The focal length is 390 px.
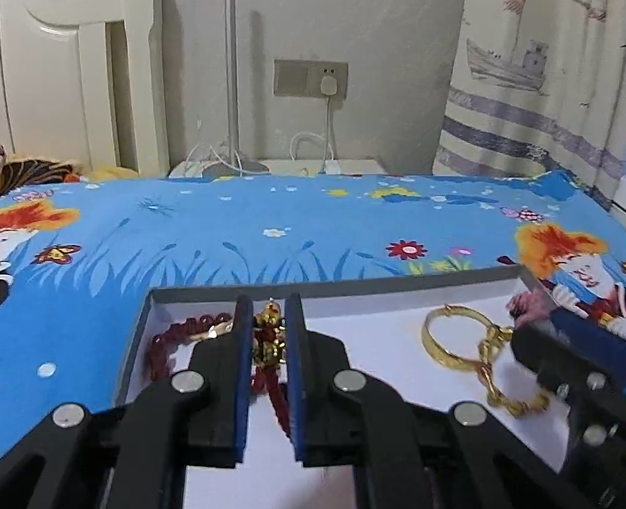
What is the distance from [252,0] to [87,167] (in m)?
0.574

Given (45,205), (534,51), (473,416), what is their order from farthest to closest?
(534,51) → (45,205) → (473,416)

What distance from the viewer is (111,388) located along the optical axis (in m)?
0.208

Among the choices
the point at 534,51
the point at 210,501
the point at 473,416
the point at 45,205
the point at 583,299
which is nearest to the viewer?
the point at 473,416

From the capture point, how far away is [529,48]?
0.547 m

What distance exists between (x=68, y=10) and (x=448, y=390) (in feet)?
3.178

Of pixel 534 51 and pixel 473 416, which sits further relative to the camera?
pixel 534 51

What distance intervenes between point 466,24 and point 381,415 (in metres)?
0.771

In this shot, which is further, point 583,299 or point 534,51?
point 534,51

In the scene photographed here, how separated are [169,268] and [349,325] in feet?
0.515

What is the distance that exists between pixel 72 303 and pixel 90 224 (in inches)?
4.48

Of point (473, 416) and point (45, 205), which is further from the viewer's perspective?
point (45, 205)

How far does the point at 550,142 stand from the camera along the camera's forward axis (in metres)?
0.592

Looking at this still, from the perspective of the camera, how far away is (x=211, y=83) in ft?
2.682

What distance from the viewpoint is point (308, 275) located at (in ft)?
1.049

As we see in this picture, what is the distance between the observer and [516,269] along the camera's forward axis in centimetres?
28.8

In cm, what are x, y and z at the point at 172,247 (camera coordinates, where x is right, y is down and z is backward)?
(-12.6, -0.5, -33.5)

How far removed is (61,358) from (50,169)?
676 millimetres

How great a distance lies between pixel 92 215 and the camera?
14.01 inches

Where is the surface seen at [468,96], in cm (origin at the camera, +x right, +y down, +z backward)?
(30.2, -28.7, -64.8)

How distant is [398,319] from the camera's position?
0.273 m

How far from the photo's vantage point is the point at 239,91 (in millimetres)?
839

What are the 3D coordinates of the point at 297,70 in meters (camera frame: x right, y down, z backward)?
(-0.029, -0.423, -0.829)
